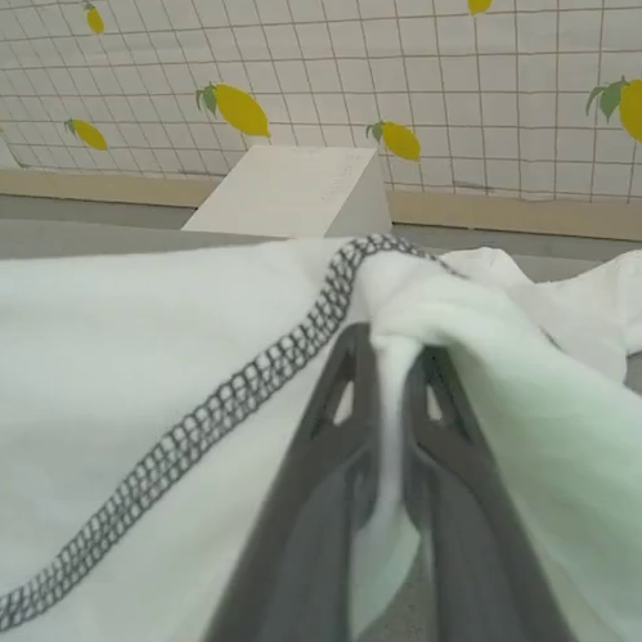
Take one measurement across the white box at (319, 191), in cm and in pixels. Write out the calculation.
Physical size ≈ 25.6 cm
Endpoints: (214, 191), (385, 191)
Size in the image = 385 - 214 = 171 px
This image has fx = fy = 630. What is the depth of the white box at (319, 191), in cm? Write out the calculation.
Distance from the camera = focal length * physical size / size in the image = 630 * 25.6 / 171 = 94.3 cm
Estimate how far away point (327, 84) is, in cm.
89.4
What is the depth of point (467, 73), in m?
0.81
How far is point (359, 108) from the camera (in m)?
0.91
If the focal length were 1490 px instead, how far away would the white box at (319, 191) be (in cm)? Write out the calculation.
Distance from the camera = focal length * physical size / size in the image = 1490 * 25.6 / 171 = 223.1 cm
